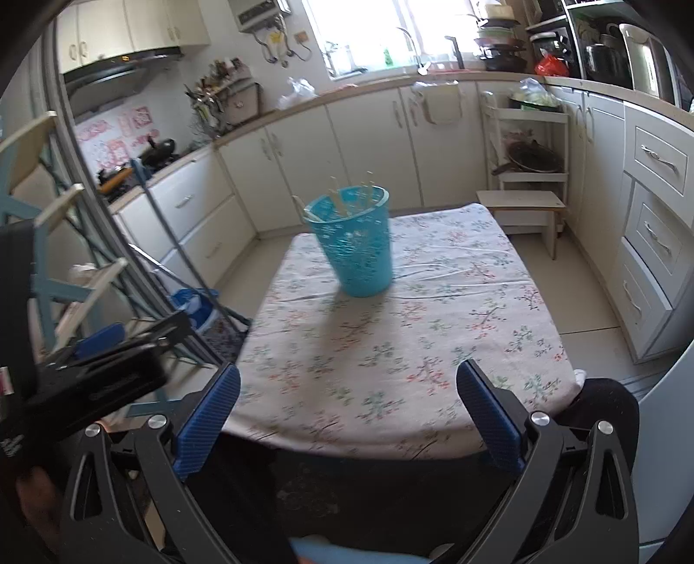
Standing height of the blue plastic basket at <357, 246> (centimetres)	15
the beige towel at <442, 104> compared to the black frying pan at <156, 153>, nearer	beige towel
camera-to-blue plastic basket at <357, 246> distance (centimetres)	39
